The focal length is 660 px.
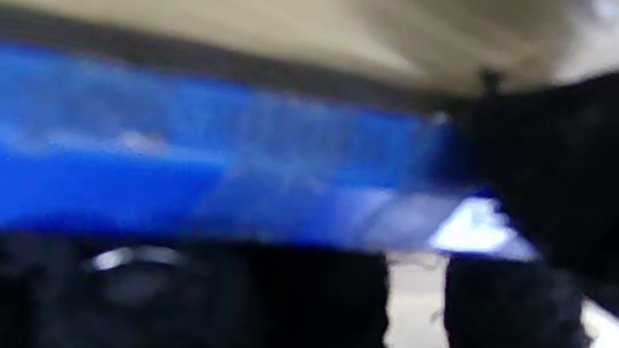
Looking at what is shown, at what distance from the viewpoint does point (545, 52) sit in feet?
0.206

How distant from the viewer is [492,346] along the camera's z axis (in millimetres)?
114

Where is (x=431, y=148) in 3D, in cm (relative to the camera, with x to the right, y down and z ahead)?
(1.4, -0.3, 7.6)

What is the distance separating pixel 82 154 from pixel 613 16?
49 millimetres

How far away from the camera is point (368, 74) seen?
0.062m

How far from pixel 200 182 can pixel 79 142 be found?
1.3 cm

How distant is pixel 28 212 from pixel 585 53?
58 mm

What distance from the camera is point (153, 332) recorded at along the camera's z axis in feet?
0.252

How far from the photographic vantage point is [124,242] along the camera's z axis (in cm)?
7.6

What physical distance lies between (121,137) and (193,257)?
0.022m

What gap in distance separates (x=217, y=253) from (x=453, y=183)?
0.030m

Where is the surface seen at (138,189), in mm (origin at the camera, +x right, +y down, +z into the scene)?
(-17, 2, 67)

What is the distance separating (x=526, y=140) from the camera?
0.222 feet

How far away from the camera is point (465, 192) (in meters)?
0.081

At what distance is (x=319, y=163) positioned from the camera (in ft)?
0.231

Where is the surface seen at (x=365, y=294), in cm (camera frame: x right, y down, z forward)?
(0.8, 1.8, 9.6)

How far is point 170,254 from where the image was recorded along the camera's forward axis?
3.01 inches
